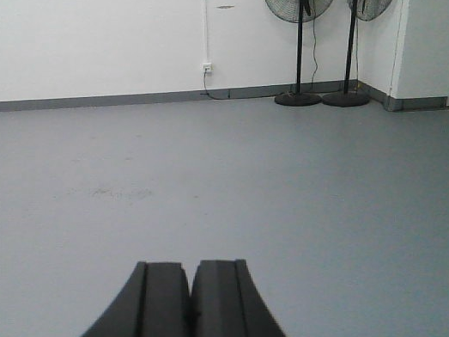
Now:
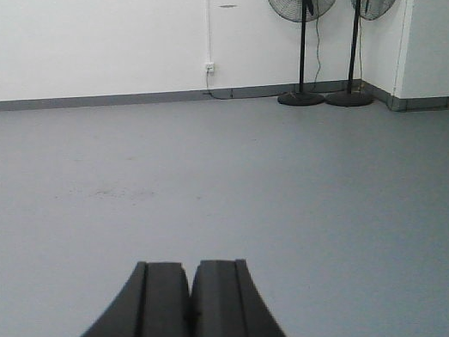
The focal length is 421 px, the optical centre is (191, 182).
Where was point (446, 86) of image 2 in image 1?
[442, 86]
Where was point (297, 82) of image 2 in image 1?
[294, 82]
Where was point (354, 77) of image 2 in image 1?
[351, 78]
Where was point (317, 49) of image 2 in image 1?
[313, 49]
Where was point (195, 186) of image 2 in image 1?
[193, 186]
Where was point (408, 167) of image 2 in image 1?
[403, 166]
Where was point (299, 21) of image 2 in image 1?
[296, 21]
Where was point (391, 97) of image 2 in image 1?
[387, 97]
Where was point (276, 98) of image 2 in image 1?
[273, 98]
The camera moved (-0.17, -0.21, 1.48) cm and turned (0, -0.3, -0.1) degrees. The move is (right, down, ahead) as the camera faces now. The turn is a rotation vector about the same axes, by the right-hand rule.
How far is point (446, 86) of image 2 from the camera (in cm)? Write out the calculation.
Same point in image 1: (442, 86)
Lens distortion: small
With the camera's turn undone = (442, 86) rotated by (0, 0.3, 0.1) degrees = (445, 86)
Parallax in x = 445 - 446 = -1 px, too small to triangulate
Depth ≈ 318.1 cm
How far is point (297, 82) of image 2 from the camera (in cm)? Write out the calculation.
Same point in image 1: (294, 82)
Lens distortion: small
With the camera's turn undone = (294, 82) rotated by (0, 0.3, 0.1) degrees = (297, 82)
Parallax in x = 297 - 297 = 0 px, too small to triangulate
Depth ≈ 388.8 cm
